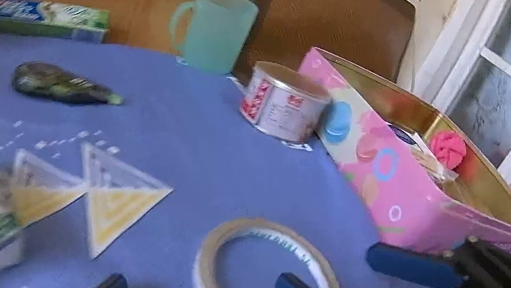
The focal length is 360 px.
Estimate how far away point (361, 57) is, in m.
0.564
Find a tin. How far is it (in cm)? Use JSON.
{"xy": [283, 103], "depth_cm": 32.5}
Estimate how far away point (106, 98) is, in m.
0.281
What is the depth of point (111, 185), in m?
0.213
